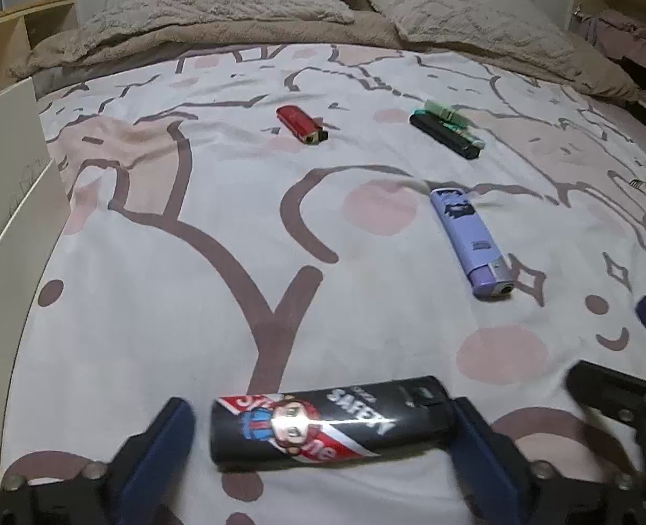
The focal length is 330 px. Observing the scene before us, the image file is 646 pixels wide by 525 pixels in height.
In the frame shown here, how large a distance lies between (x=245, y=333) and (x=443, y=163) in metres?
0.20

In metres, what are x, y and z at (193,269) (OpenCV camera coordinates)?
(-0.062, 0.002, 0.151)

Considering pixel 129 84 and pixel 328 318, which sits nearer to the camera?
pixel 328 318

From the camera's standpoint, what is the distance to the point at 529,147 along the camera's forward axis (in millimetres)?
294

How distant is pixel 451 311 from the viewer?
13.5 cm

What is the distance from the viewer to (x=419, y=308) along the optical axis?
0.14m

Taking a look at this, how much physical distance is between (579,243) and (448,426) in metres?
0.18

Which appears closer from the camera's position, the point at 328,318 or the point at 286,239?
the point at 328,318

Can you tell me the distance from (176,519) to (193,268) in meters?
0.11

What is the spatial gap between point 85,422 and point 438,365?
0.14 meters

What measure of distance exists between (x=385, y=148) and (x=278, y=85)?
200mm

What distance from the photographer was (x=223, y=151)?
0.785 ft

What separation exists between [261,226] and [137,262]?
0.228 ft

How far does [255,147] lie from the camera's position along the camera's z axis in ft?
0.79

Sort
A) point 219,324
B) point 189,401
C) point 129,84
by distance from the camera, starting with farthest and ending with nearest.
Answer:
point 129,84 > point 219,324 > point 189,401

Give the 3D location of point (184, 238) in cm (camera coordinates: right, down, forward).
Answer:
(-7.5, -1.5, 16.7)

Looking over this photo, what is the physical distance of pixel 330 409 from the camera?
0.10 meters

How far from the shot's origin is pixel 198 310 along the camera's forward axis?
5.24 inches

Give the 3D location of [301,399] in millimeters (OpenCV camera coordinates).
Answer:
(-7, 44, 100)

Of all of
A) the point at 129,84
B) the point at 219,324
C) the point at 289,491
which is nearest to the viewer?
the point at 289,491

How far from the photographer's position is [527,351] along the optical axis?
12.1cm

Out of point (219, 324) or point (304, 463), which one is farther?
point (219, 324)

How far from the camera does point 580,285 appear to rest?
0.497 feet
